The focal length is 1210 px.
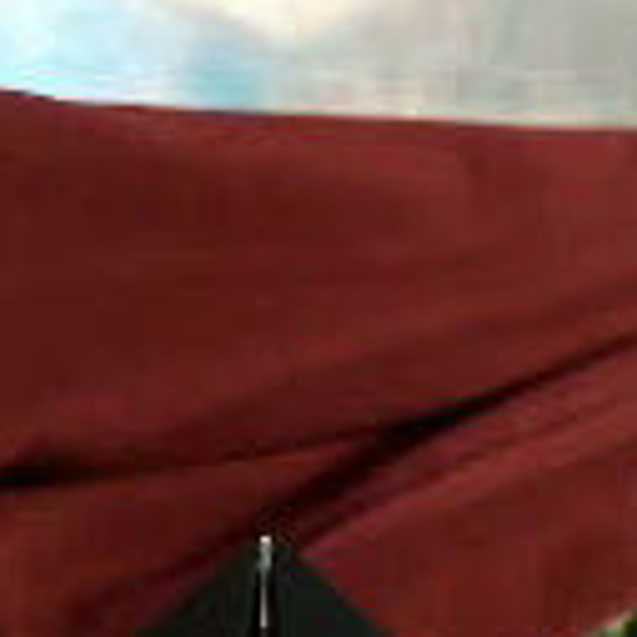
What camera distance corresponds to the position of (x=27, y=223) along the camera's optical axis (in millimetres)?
315

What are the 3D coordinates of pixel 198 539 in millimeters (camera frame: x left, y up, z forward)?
(36, -66, 355)

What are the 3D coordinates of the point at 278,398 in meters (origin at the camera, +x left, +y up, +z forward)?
(0.012, -0.025, 0.371)

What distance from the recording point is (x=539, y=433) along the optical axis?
0.457 meters

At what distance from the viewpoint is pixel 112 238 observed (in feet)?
1.095

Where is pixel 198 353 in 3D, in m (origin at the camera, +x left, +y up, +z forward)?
(0.035, -0.010, 0.348)

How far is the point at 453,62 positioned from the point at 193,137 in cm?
12.9

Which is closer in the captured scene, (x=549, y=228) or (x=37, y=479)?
(x=37, y=479)

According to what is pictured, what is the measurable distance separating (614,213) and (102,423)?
0.823 feet

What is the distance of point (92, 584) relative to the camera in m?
0.331

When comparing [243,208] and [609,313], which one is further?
[609,313]

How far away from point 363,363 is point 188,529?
0.275 ft

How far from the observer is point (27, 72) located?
32.0cm

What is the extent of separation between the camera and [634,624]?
1.739 ft

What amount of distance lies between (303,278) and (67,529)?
0.365ft

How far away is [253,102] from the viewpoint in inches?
14.80

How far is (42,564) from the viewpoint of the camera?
1.045 ft

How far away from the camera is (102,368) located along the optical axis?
0.327 m

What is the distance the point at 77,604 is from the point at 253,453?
0.075 m

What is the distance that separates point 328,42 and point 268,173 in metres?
0.057

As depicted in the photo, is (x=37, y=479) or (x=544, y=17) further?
(x=544, y=17)
